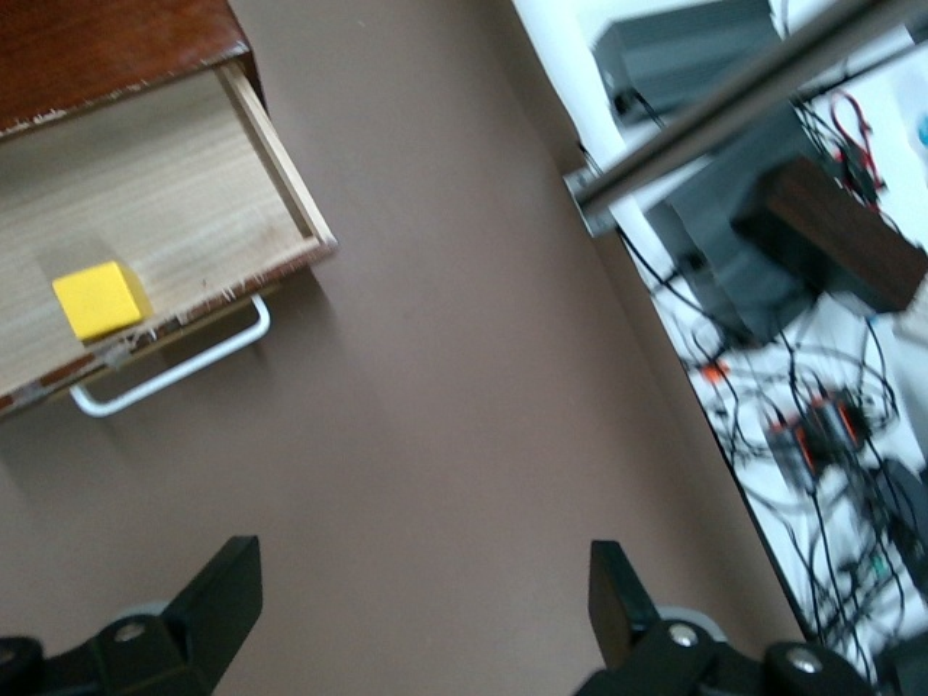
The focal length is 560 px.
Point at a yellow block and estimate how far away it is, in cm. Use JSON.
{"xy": [105, 300], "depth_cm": 43.1}
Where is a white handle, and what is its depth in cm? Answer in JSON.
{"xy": [89, 405], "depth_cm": 45.1}
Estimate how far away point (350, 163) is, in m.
0.656
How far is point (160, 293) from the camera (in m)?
0.491
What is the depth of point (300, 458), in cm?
62.5
